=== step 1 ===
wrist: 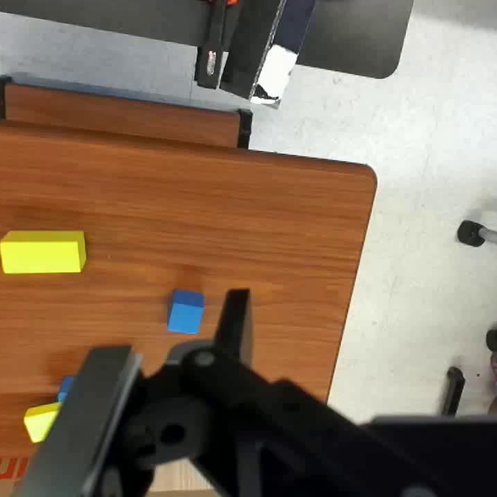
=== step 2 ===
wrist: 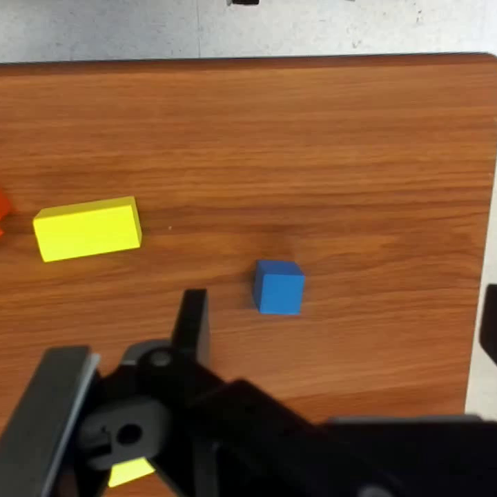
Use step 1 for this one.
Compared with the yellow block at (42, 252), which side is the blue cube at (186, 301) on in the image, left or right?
Right.
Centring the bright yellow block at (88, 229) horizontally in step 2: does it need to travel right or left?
Right.
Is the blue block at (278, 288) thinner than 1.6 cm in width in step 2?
No.
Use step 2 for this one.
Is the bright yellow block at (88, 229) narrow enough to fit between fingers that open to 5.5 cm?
Yes.
